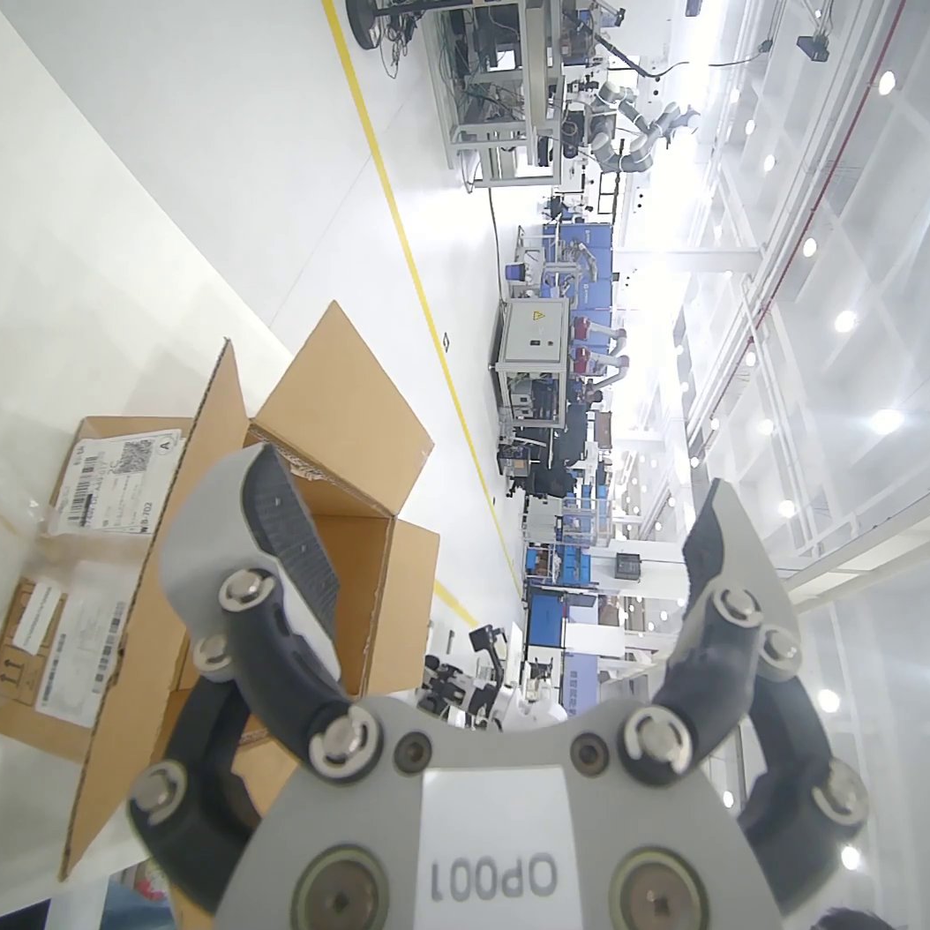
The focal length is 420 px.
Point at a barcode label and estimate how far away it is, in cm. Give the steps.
Position in the image: (78, 513)
Endpoints: (75, 523), (93, 455)
Size in the image = sqrt((93 - 75)^2 + (523 - 455)^2) = 70 px
Actual size: about 5.5 cm
Depth = focal length * actual size / size in the image = 420 * 5.5 / 70 = 33.0 cm
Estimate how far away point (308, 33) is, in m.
1.484
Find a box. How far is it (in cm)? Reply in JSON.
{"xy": [356, 447], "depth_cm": 44.4}
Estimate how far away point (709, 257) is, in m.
6.597
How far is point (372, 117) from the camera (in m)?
2.012
